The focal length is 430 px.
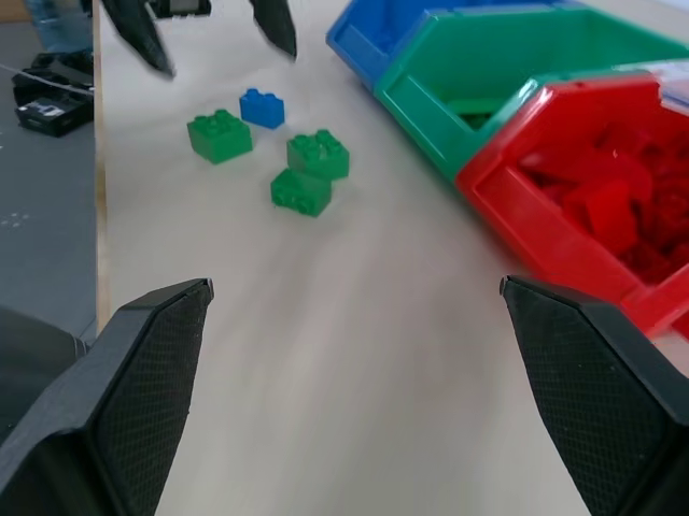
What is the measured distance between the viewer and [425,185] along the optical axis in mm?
276

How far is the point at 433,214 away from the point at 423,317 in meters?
0.079

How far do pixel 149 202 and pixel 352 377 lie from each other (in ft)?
0.541

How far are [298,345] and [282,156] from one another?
0.157 meters

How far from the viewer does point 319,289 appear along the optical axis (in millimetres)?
212

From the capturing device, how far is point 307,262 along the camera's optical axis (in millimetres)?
226

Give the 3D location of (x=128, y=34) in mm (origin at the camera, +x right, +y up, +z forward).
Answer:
(-107, 112, 215)

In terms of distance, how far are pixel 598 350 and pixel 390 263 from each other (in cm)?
15.9

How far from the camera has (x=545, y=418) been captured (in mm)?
84

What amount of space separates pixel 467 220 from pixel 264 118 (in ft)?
0.560

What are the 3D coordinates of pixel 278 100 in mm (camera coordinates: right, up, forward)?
(-45, 116, 317)

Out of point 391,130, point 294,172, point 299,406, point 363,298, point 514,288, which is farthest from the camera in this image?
point 391,130

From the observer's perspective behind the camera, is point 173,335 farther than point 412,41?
No

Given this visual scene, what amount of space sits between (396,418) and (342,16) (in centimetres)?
34.5

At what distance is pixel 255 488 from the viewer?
14.4 cm

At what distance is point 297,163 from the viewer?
0.906 ft

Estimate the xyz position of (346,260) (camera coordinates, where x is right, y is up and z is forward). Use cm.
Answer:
(0.4, -0.3, 22.7)

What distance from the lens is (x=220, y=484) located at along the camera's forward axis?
0.144 meters

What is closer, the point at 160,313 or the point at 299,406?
the point at 160,313

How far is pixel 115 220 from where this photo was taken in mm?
239

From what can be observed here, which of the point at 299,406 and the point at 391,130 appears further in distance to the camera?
the point at 391,130

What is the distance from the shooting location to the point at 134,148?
0.967 ft

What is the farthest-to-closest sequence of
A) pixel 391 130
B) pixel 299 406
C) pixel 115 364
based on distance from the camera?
pixel 391 130 → pixel 299 406 → pixel 115 364
